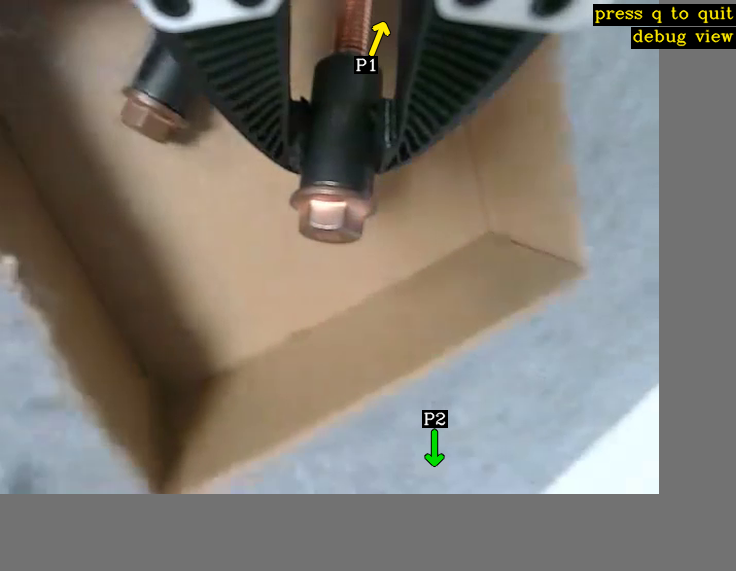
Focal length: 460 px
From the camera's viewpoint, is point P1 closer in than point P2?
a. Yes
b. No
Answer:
a. Yes
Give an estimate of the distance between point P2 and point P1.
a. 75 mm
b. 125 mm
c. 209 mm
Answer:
c. 209 mm
